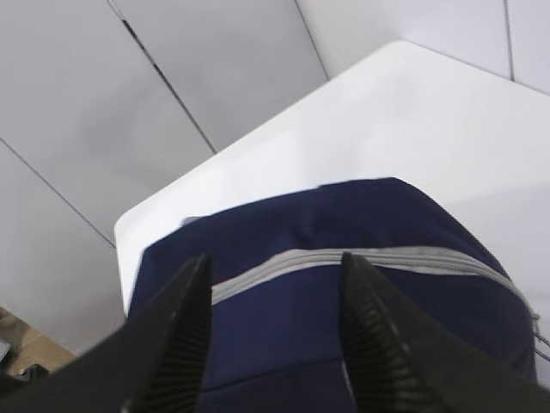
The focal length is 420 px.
### Does the end effector have to travel left to line up with the grey zipper located at 321,256? Write 1 for yes and 0 for no.
0

### How far does the arm still need to advance before the fingertips are even with the grey zipper located at 321,256? (in mm) Just the number.
87

